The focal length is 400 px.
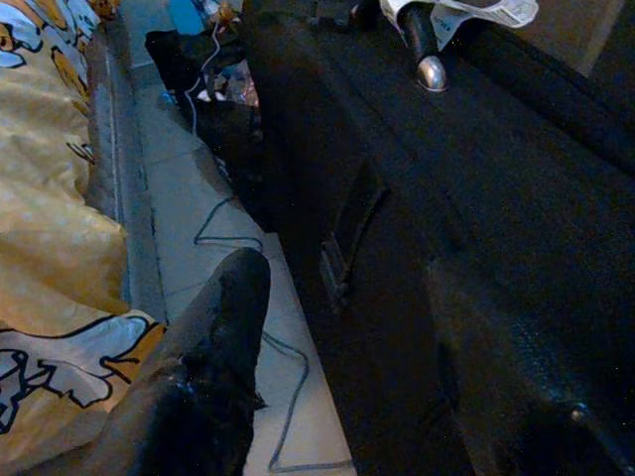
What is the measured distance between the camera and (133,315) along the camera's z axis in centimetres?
48.6

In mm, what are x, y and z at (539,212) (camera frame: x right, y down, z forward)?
(134, -13, 243)

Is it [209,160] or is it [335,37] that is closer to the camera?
[335,37]

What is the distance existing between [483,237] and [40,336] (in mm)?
418

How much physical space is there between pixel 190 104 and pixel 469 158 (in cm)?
90.1

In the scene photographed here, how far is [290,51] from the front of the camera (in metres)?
0.400

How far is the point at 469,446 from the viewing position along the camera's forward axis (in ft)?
0.256

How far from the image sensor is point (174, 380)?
0.200 ft

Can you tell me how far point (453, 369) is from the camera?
0.080 meters

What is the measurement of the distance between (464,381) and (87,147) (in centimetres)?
61.1

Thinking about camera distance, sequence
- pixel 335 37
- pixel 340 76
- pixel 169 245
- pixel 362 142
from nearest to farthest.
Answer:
pixel 362 142 → pixel 340 76 → pixel 335 37 → pixel 169 245

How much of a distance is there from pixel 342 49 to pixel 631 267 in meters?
0.290

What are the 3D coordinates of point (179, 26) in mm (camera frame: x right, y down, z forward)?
(-401, -601, 1162)

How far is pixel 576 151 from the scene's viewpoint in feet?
0.905

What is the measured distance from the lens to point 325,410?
72.1cm

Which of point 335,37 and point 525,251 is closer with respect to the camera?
point 525,251

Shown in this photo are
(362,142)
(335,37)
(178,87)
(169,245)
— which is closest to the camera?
(362,142)

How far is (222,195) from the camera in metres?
1.095

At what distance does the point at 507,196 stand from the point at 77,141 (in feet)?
1.764

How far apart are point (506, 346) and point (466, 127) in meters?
0.259

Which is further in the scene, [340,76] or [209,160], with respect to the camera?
[209,160]

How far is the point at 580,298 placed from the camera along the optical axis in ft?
0.699

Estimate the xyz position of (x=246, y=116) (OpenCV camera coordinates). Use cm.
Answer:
(-15.7, -25.9, 88.9)
